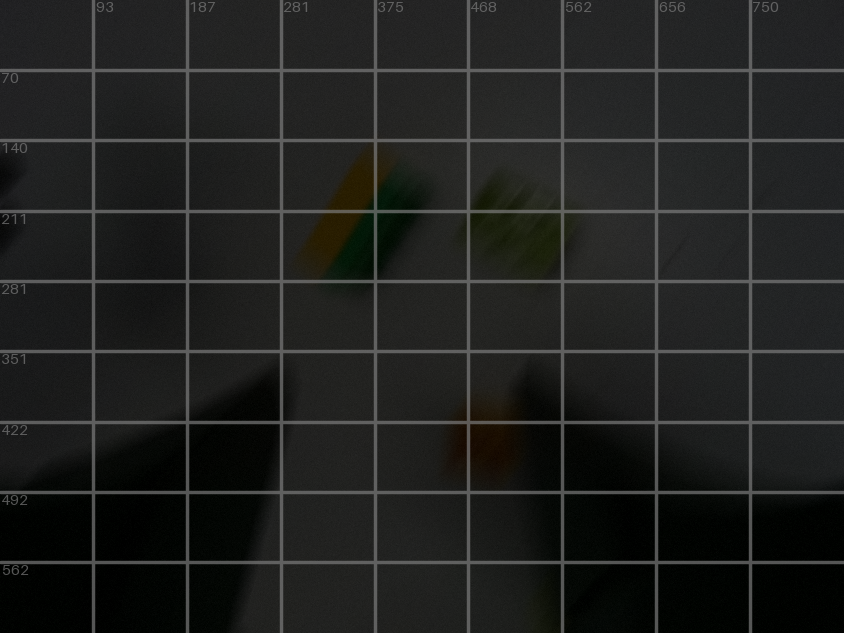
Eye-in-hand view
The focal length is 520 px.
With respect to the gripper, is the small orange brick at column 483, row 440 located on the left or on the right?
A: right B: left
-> A
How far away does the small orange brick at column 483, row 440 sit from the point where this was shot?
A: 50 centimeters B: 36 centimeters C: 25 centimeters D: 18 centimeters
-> C
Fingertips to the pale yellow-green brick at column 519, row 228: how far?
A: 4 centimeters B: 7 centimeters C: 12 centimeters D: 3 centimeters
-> C
